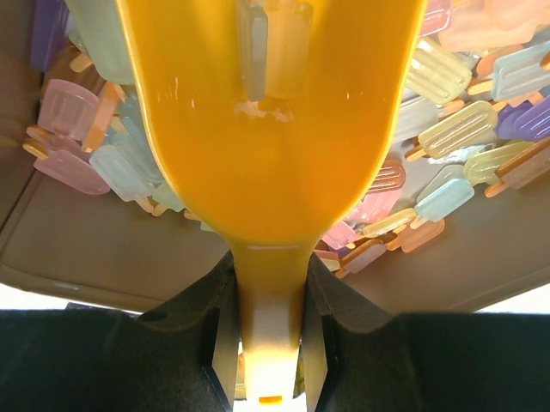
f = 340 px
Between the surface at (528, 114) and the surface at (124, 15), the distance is 0.141 m.
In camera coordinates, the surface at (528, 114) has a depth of 0.128 m.
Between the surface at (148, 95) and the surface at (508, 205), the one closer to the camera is the surface at (148, 95).
